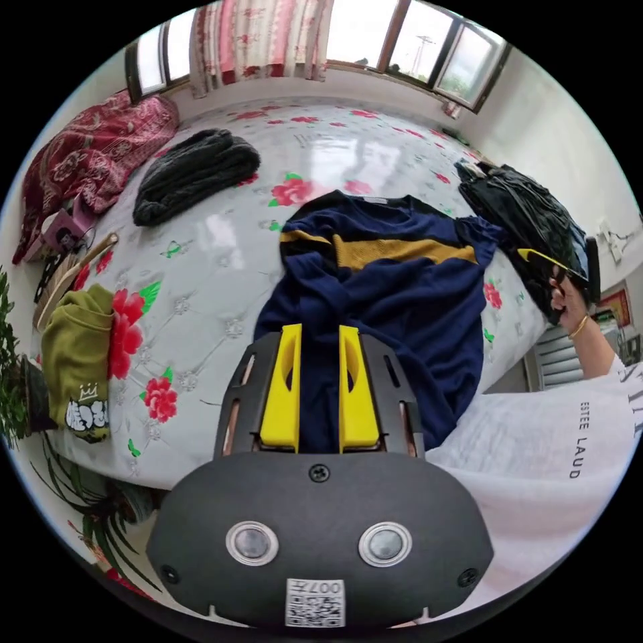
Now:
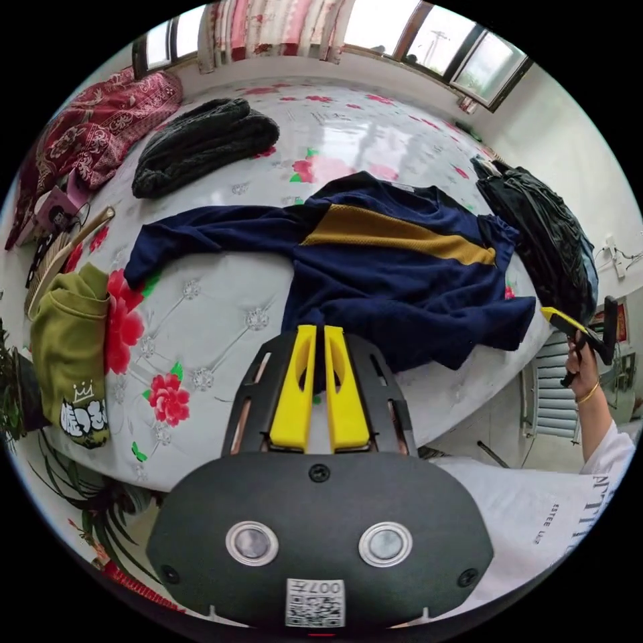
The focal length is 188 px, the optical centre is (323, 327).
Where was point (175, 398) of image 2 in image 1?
[165, 397]
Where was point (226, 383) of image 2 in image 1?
[210, 386]
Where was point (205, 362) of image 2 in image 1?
[190, 366]
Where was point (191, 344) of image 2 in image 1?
[180, 351]
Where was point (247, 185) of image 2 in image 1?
[232, 212]
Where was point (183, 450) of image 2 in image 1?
[171, 445]
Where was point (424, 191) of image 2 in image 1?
[398, 201]
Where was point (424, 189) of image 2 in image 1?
[398, 200]
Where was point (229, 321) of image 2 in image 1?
[212, 331]
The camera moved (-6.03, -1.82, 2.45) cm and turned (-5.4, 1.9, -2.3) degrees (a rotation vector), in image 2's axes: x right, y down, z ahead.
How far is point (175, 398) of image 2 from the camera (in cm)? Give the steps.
Same point in image 1: (165, 397)
Lens distortion: too large to triangulate
Estimated depth ≈ 21.7 cm
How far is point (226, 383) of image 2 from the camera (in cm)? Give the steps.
Same point in image 1: (210, 386)
Lens distortion: too large to triangulate
Estimated depth ≈ 23.6 cm
